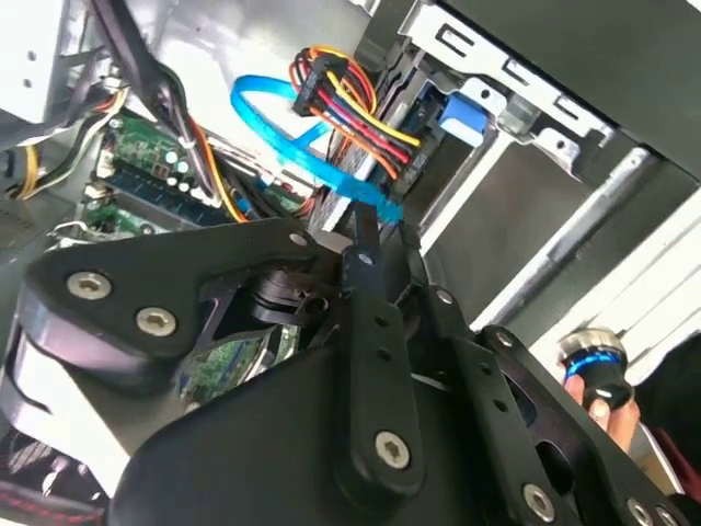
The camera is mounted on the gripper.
[INFO] front-most of the spot at pixel (437, 511), the spot at pixel (282, 231): the spot at pixel (437, 511)
[INFO] the spot at pixel (24, 358) camera range: 69 mm
[INFO] sensor-to-spot at pixel (276, 111) distance: 311 mm
[INFO] the spot at pixel (437, 511) → the spot at pixel (24, 358) length: 69 mm
[INFO] greater camera distance (the spot at pixel (581, 129), the spot at pixel (127, 260)): the spot at pixel (581, 129)
[INFO] depth reading for the spot at pixel (579, 413): 98 mm
[INFO] spatial distance the spot at pixel (282, 231) to the spot at pixel (579, 413): 82 mm
